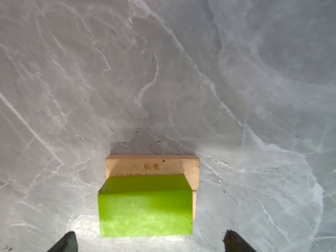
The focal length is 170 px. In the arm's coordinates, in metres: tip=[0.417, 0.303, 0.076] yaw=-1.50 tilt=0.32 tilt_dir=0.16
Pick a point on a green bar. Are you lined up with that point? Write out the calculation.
Green bar: pixel (145, 206)
Going straight down, the gripper lands at: (150, 225)
Error right in the image ≈ -0.002 m
Error up in the image ≈ 0.012 m
Image right, in the arm's axes = (cos(yaw), sin(yaw)) = (cos(-1.50), sin(-1.50)) = (0.071, -0.997)
Image up, in the arm's axes = (-sin(yaw), cos(yaw)) = (0.997, 0.071)
Move = error right × image right + error up × image up = -0.002 × (0.071, -0.997) + 0.012 × (0.997, 0.071) = (0.012, 0.003) m
New position = tip + move = (0.417, 0.303) + (0.012, 0.003) = (0.429, 0.306) m
Length of the move = √(0.012² + 0.003²) = 0.012 m
Lined up (within 0.02 m)? 0.012 < 0.02, so yes
